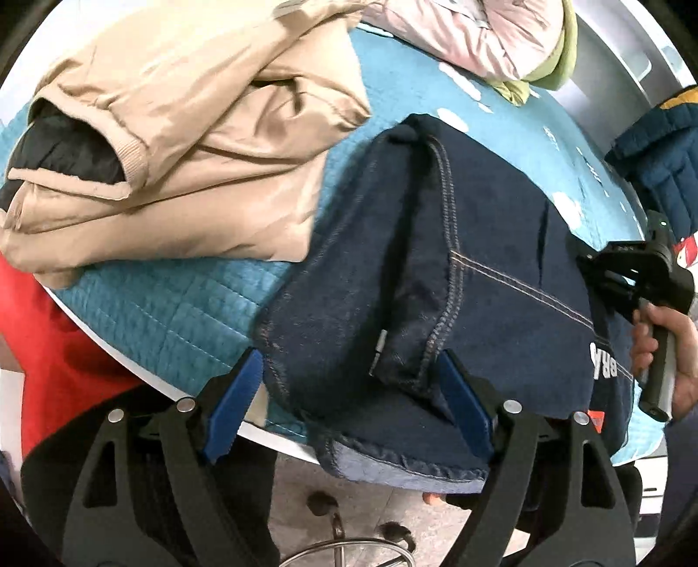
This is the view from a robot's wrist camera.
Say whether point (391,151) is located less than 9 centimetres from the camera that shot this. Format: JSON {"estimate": false}
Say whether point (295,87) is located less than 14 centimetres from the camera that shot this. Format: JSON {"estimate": true}
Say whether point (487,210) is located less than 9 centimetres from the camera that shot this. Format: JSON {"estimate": false}
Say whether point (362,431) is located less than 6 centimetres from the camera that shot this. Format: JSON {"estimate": false}
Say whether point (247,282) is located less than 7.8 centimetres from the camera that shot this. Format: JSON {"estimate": false}
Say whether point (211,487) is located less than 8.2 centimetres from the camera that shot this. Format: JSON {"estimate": true}
